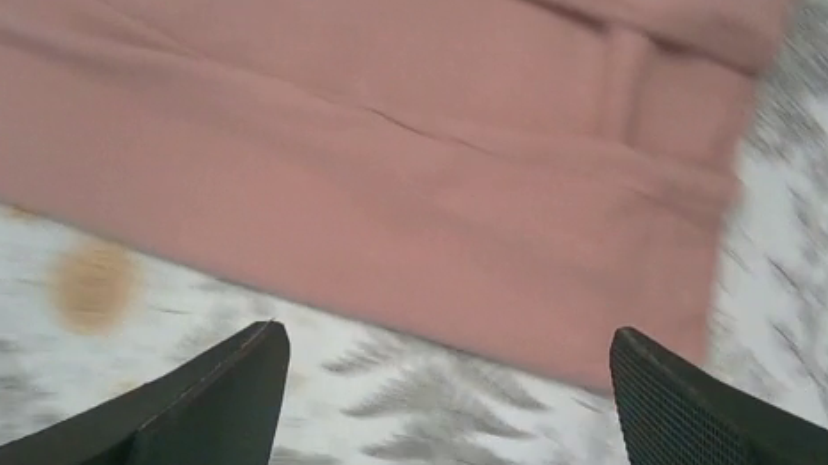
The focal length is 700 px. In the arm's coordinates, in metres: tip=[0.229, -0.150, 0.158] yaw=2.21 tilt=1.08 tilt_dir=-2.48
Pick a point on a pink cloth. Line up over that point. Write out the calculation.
Pink cloth: pixel (406, 77)
Going straight down, the gripper lands at: (459, 369)
Offset right in the picture ~ -0.025 m
Offset up in the picture ~ 0.128 m
Picture right, in the arm's axes = (cos(yaw), sin(yaw)) = (cos(2.21), sin(2.21)) = (-0.597, 0.803)
Picture up, in the arm's axes = (-sin(yaw), cos(yaw)) = (-0.803, -0.597)
Move = offset right * picture right + offset up * picture up = -0.025 * (-0.597, 0.803) + 0.128 * (-0.803, -0.597) = (-0.088, -0.096) m
Goal = tip + move = (0.229, -0.150) + (-0.088, -0.096) = (0.141, -0.246) m
Distance to move = sqrt((-0.088)**2 + (-0.096)**2) = 0.130 m
Lined up to begin with (within 0.02 m)? 0.130 >= 0.02, so no
